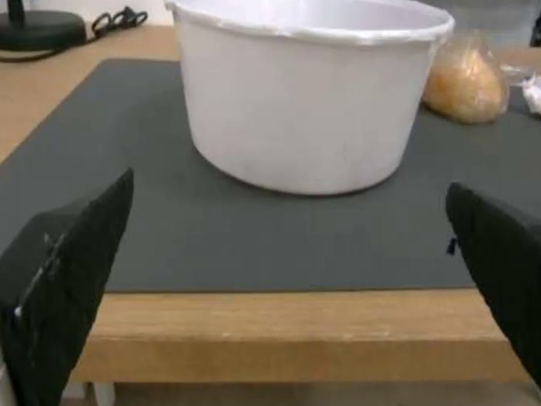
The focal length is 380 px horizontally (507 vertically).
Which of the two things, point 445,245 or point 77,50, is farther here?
point 77,50

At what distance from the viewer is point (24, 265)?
77 millimetres

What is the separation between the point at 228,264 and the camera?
220 mm

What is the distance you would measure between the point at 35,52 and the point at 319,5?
0.40m

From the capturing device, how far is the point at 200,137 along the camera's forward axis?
28.8 cm

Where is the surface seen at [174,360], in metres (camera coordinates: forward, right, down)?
(0.190, -0.048, 0.059)

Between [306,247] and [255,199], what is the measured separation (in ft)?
0.17

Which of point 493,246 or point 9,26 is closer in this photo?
point 493,246

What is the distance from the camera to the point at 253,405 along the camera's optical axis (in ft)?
3.54

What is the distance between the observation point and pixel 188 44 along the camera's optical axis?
0.25 metres

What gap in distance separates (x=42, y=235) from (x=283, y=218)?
183 mm

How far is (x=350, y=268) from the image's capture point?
226 millimetres

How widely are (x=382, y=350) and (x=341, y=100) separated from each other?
114 mm

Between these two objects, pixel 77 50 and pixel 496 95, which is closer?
pixel 496 95

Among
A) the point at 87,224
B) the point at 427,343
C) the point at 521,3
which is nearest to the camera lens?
the point at 87,224

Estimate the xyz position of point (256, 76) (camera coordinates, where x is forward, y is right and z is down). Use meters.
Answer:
(0.234, -0.009, -0.059)

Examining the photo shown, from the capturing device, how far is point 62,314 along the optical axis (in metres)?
0.08

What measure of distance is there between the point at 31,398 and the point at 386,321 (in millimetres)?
168

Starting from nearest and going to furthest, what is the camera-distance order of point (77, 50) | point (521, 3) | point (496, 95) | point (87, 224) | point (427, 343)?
point (87, 224), point (427, 343), point (496, 95), point (77, 50), point (521, 3)

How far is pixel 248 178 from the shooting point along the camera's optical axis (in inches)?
10.76

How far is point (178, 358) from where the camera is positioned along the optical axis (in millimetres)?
190

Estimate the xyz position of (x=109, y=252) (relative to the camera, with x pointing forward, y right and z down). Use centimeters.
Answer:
(10.5, -4.5, 1.0)

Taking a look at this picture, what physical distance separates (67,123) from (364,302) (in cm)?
29.3
